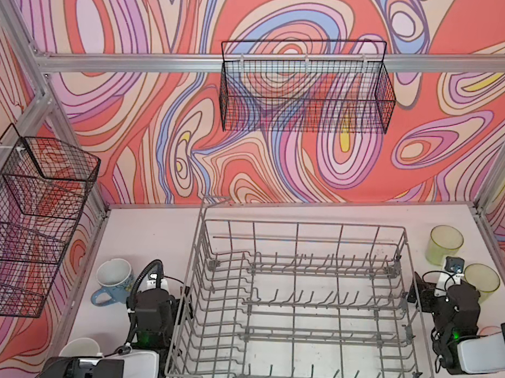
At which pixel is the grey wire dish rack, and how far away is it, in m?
(276, 324), 0.955 m
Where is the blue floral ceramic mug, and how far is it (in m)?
(114, 276), 0.969 m
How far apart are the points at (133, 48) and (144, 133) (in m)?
0.23
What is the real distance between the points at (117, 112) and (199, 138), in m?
0.22
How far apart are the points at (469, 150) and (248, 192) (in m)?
0.66
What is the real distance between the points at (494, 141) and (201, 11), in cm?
85.2
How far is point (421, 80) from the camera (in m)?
1.00
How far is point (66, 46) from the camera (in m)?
0.90
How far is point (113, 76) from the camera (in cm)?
96.4
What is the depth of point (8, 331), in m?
0.84
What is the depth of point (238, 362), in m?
0.87
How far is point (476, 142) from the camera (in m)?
1.14
